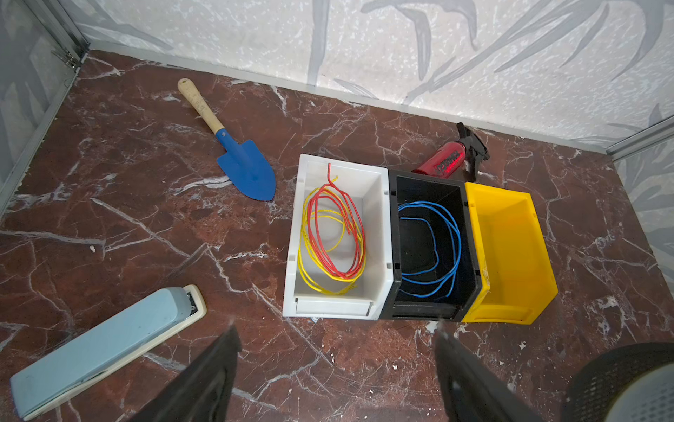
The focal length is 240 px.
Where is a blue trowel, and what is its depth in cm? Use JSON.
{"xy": [244, 164], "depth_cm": 35.4}
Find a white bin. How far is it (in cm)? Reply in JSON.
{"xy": [363, 180], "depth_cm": 33.2}
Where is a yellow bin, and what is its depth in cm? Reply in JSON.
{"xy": [518, 291], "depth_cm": 35.7}
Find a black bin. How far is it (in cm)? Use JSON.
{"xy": [410, 186], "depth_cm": 34.5}
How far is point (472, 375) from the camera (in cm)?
6.8
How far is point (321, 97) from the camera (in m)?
0.442
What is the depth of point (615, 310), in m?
0.434
